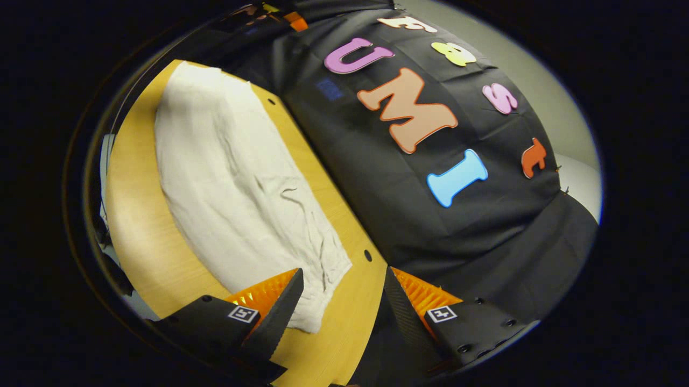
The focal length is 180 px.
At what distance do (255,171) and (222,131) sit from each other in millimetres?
142

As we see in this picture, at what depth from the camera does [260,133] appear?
1.406ft

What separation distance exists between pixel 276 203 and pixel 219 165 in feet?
0.488

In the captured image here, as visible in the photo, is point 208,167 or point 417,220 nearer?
point 208,167

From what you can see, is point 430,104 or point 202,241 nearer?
point 202,241

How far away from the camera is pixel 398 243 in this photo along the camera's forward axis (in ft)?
2.372

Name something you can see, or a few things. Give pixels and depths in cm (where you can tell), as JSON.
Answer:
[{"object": "tabletop", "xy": [134, 225]}, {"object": "trousers", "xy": [231, 182], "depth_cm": 25.7}]

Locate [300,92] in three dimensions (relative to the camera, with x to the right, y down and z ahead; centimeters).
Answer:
(-24.1, -63.4, 73.4)

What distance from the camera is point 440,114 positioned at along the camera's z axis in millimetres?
572

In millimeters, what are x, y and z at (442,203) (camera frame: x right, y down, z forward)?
(404, 27, 641)

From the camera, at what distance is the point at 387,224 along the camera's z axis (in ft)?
2.359

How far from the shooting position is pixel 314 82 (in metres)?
0.687

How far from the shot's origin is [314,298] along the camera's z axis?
0.258m

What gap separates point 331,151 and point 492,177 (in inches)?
30.23

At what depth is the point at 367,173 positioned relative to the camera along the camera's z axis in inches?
27.80

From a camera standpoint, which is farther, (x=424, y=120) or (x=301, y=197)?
(x=424, y=120)

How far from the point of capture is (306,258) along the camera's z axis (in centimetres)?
31.6

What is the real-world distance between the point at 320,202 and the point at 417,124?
20.96 inches
